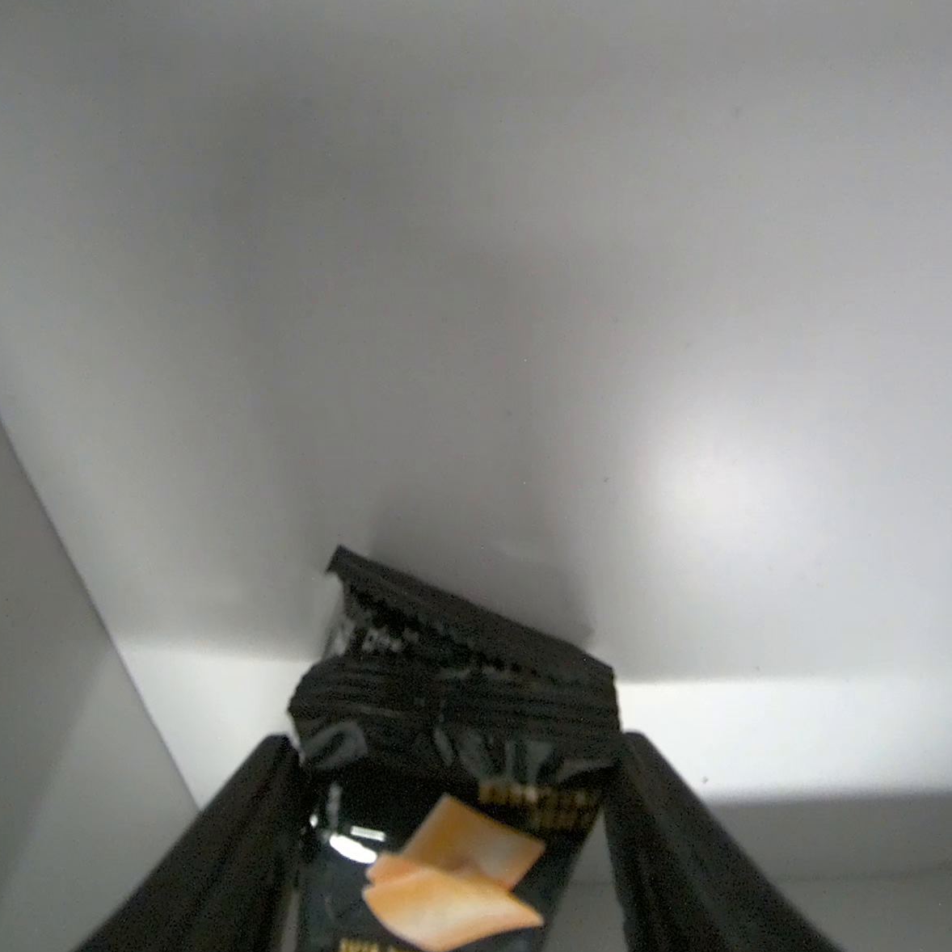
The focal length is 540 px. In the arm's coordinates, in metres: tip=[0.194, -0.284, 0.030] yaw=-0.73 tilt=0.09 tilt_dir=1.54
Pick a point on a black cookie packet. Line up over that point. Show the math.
Black cookie packet: pixel (458, 690)
Where the gripper would land: (436, 771)
Offset right in the image ≈ 0.004 m
Offset up in the image ≈ 0.021 m
Image right, in the arm's axes = (cos(yaw), sin(yaw)) = (cos(-0.73), sin(-0.73)) = (0.745, -0.667)
Image up, in the arm's axes = (-sin(yaw), cos(yaw)) = (0.667, 0.745)
Move = offset right × image right + offset up × image up = 0.004 × (0.745, -0.667) + 0.021 × (0.667, 0.745) = (0.017, 0.013) m
New position = tip + move = (0.194, -0.284) + (0.017, 0.013) = (0.211, -0.271) m
Distance to move = √(0.017² + 0.013²) = 0.021 m
Lined up before moving (within 0.02 m)? 0.021 ≥ 0.02, so no
